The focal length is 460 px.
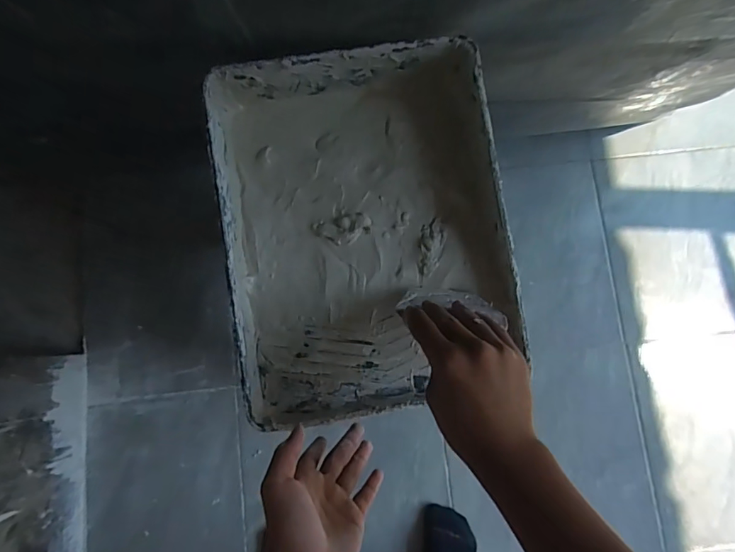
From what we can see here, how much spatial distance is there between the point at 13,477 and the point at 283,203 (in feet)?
2.109

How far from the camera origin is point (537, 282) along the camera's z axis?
94.7cm

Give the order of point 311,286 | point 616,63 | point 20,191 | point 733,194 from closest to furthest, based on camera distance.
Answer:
point 311,286 → point 616,63 → point 20,191 → point 733,194

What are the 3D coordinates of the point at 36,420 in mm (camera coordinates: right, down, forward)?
(-555, 242, 778)

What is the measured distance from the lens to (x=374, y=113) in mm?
513

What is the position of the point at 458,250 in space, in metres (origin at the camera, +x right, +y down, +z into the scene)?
(0.094, -0.027, 0.481)

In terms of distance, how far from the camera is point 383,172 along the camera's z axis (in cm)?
50.1

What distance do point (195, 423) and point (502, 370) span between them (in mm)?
754

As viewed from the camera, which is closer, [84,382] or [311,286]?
[311,286]

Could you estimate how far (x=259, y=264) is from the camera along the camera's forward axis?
473 millimetres

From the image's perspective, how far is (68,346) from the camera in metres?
0.926

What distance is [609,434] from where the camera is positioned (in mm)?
899

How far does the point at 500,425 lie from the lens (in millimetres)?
323

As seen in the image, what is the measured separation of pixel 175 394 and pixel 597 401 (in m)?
0.833

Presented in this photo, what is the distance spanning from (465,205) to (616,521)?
2.471 feet

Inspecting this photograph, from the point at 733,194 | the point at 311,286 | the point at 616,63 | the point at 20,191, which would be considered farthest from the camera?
the point at 733,194

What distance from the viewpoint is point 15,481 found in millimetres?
723

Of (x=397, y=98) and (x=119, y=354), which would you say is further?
(x=119, y=354)

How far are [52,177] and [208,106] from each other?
1.817ft

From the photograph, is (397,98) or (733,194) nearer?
(397,98)

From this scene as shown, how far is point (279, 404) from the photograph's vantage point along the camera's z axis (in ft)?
1.502

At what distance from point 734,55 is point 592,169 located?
1.421ft

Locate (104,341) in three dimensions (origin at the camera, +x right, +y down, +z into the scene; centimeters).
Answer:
(-52.5, 13.1, 92.6)
